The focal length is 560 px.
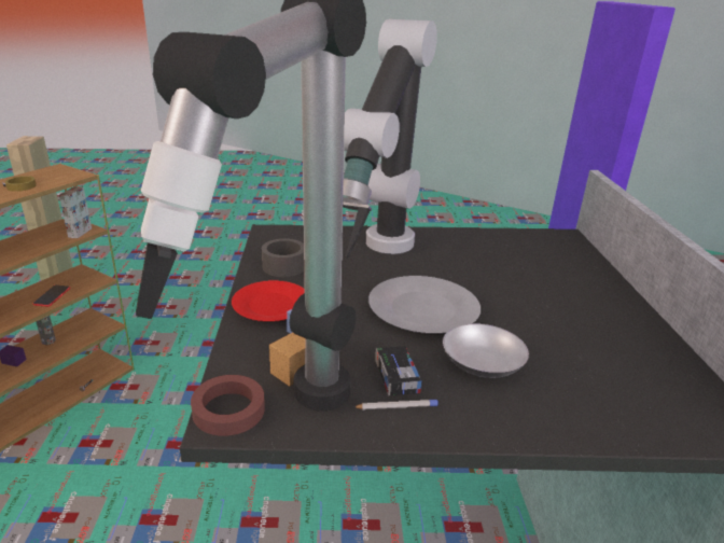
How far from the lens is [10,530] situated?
1666 mm

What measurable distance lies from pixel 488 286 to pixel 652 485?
1.661 feet

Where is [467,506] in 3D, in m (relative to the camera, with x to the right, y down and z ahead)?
(0.339, 0.764, 1.864)

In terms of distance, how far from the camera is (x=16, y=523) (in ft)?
5.55

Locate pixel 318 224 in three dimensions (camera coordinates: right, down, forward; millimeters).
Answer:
(-57, -61, 731)

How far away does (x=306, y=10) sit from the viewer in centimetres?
58.7

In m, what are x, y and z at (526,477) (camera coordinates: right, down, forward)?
(0.533, 0.673, 1.887)

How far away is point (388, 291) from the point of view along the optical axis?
1175mm

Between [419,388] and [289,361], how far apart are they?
0.21m

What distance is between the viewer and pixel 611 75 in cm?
205.0

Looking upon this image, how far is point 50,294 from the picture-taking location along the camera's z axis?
2.04 m

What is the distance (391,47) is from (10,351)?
1.76 metres

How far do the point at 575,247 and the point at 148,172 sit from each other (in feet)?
3.88

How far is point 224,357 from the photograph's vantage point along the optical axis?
967mm

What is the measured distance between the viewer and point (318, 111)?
662mm

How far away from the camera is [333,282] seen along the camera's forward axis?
2.553 feet

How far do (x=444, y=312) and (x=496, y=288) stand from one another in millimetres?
170

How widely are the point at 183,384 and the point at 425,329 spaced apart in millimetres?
1578
